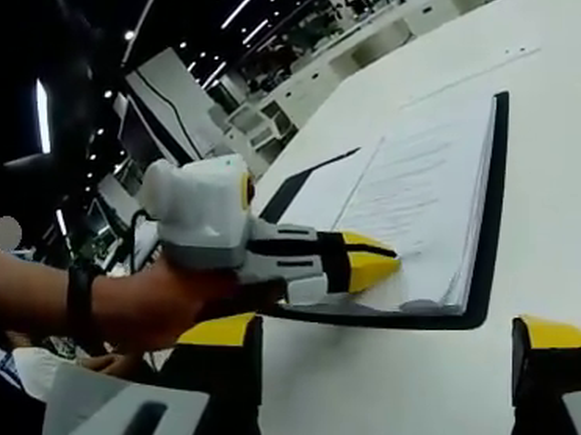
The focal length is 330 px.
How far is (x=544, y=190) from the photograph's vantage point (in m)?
0.202

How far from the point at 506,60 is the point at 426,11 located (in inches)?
78.98

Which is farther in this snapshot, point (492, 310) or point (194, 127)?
point (194, 127)

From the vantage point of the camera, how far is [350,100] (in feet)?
2.875

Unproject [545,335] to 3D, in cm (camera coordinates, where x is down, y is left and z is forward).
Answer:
(3.3, -6.1, 6.2)

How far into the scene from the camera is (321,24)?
4928 millimetres

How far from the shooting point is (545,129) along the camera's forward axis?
0.241 metres

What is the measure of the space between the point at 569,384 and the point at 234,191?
0.212 m

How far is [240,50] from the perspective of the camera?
5.274m

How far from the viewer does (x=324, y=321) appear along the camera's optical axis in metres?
0.299

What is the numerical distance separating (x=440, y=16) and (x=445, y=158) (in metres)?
2.211

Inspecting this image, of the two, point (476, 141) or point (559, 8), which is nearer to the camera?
point (476, 141)

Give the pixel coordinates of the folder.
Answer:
(494, 205)

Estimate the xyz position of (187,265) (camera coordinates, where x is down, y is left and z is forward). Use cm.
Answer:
(3.6, 7.7, 23.5)

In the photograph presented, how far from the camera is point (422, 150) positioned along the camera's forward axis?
14.35 inches

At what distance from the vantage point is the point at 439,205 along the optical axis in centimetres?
27.2

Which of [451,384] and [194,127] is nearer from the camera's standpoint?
[451,384]
